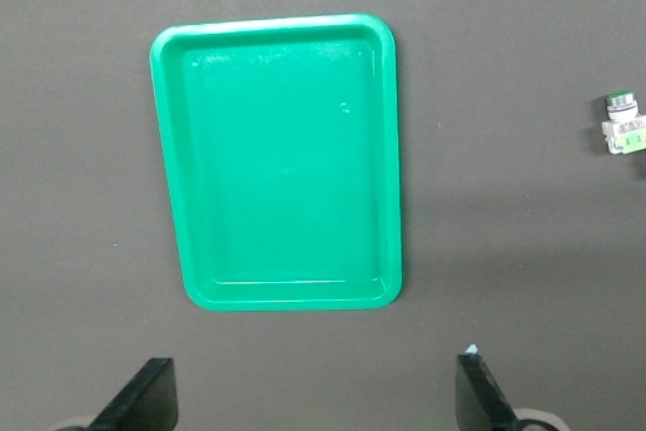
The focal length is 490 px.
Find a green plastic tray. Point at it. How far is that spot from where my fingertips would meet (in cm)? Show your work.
Where the fingertips would meet: at (317, 389), depth: about 16.4 cm
Green plastic tray: at (278, 107), depth: about 55.1 cm
Ahead = object depth - fingertip depth = 55.1 - 16.4 = 38.7 cm
Right of the fingertips: about -6.9 cm
Down from the fingertips: about -17.4 cm
Total distance = sqrt(ahead^2 + right^2 + down^2) = sqrt(38.7^2 + (-6.9)^2 + (-17.4)^2) = 43.0 cm
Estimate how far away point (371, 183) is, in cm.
56.4
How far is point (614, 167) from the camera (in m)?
0.541
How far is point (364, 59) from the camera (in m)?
0.529
